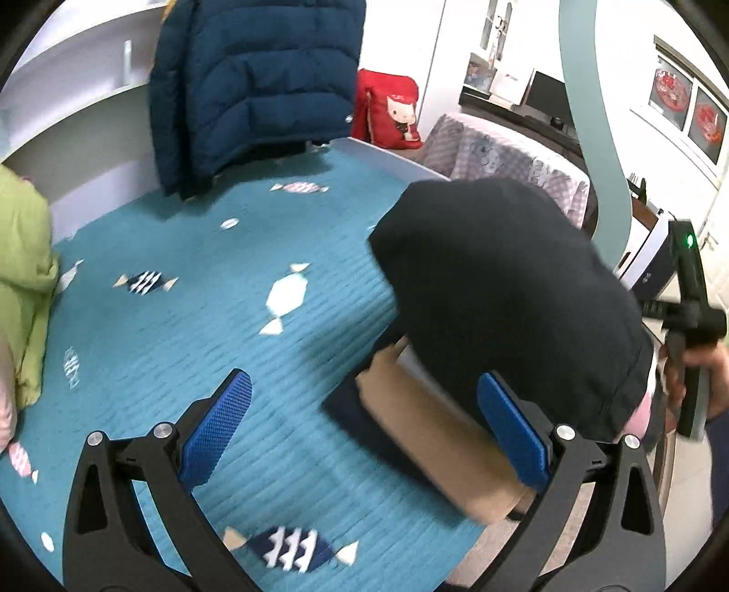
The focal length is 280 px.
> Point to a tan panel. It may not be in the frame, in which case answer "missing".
(424, 428)
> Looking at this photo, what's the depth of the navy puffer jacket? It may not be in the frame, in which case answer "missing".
about 20.7 in
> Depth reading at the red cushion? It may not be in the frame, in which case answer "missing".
about 44.1 in
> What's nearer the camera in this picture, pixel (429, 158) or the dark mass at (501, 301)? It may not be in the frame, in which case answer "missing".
the dark mass at (501, 301)
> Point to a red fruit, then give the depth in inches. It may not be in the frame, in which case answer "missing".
missing
